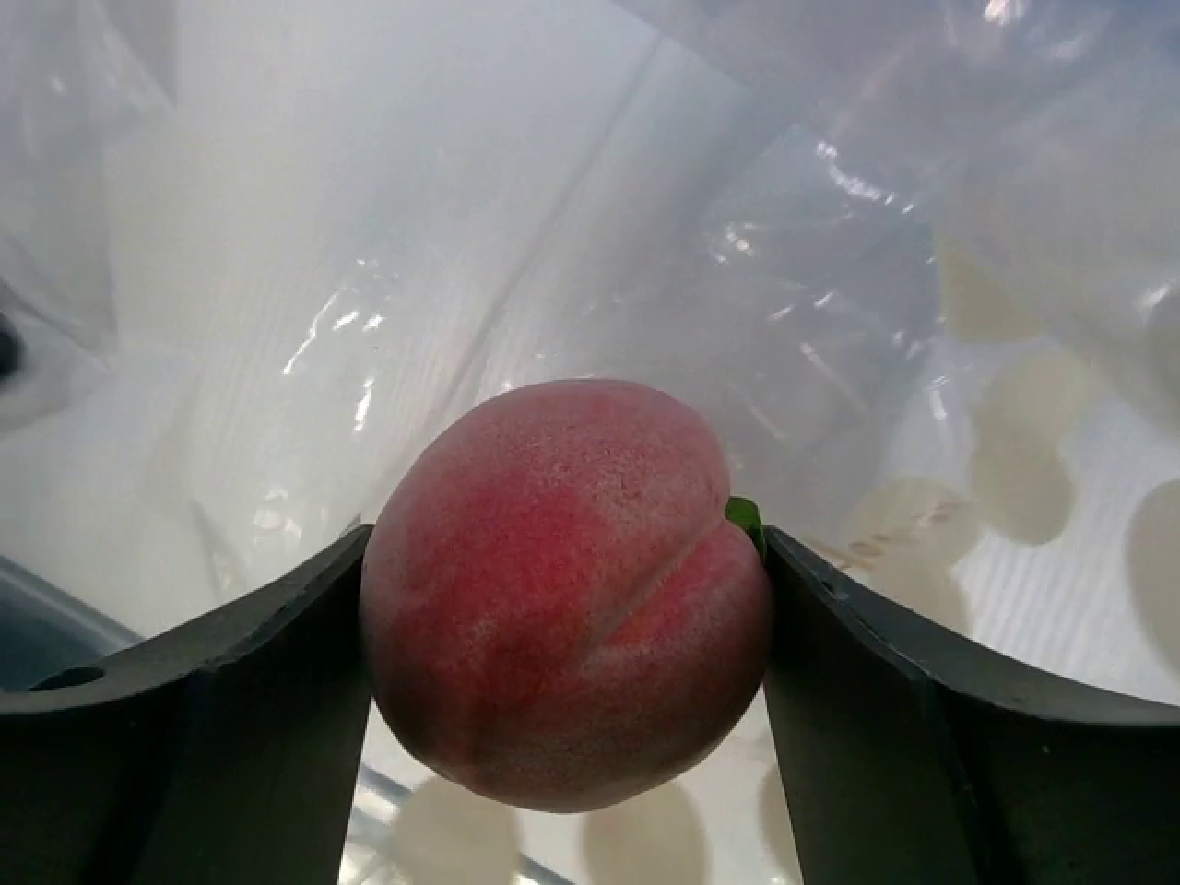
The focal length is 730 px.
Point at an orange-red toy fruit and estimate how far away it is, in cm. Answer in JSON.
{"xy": [566, 600], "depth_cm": 9.7}
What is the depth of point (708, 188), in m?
0.223
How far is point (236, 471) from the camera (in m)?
0.272
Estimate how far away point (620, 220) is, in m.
0.231
